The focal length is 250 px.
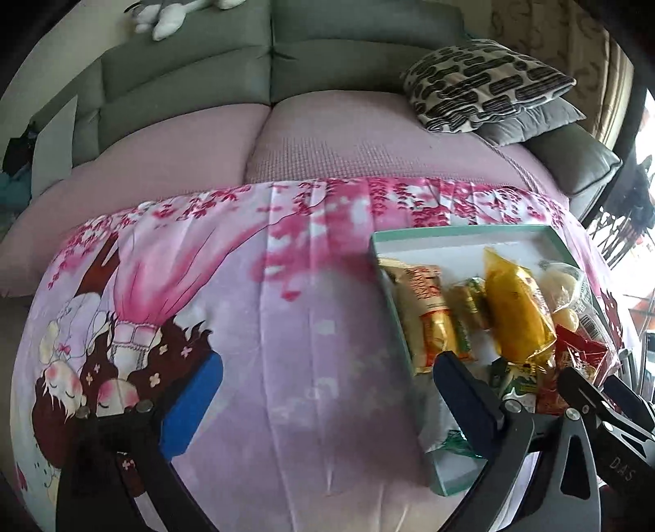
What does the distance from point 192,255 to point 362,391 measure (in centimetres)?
22.3

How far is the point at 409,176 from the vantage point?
0.348 metres

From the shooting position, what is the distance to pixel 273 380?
18.2 cm

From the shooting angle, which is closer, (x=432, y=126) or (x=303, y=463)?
(x=303, y=463)

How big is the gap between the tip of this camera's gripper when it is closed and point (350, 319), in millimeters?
83

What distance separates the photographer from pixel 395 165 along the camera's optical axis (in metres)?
0.360

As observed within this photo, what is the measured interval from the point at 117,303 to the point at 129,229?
134mm

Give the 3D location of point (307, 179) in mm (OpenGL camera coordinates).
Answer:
(-30, 159, -365)

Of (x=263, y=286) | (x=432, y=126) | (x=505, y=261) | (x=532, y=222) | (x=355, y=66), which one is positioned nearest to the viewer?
(x=505, y=261)

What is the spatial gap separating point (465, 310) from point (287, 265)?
0.545 ft

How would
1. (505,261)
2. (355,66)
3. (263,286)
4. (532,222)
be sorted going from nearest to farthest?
(505,261), (263,286), (532,222), (355,66)

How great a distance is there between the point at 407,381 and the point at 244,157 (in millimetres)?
488

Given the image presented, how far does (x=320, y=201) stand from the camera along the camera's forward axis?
30.0 cm

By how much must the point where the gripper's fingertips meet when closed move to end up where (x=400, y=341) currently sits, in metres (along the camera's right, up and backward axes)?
(0.054, -0.009, -0.044)

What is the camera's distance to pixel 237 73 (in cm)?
59.0

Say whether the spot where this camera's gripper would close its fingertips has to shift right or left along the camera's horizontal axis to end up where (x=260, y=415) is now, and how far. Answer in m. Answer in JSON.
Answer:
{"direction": "left", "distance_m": 0.050}

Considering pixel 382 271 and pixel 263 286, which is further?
pixel 263 286

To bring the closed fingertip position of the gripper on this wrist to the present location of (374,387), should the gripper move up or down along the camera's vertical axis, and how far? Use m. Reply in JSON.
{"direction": "down", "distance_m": 0.047}

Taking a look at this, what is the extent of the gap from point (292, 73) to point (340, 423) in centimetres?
92.1

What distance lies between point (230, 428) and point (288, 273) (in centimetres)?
14.8

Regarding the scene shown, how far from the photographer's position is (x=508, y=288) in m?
0.152

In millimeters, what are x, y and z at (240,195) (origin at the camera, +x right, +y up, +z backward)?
(-116, 115, -310)

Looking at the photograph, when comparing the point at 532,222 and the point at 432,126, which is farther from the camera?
the point at 432,126

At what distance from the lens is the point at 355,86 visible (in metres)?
0.644

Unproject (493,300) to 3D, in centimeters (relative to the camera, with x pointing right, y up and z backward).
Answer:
(13.2, -1.5, -16.7)

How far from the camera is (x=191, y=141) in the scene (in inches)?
18.04

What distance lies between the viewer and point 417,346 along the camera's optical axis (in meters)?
0.170
